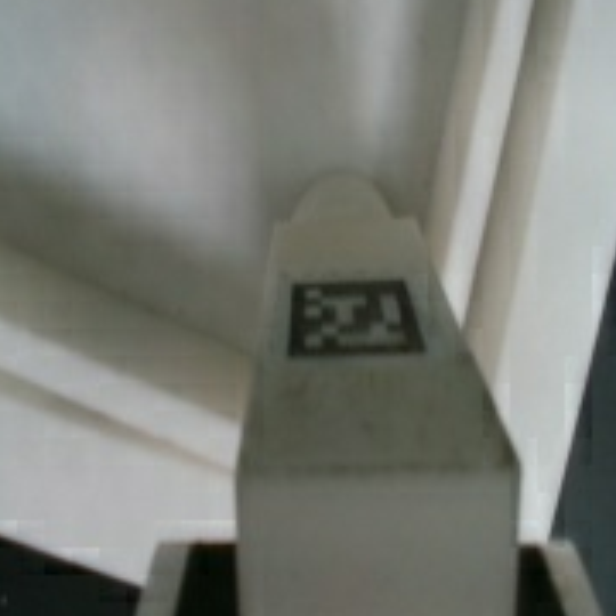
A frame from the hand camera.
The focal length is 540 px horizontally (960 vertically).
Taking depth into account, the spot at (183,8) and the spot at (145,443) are 0.058 m apart.
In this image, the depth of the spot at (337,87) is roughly 0.132 m.
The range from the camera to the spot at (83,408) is 0.121 m.
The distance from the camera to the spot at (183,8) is 0.129 m.
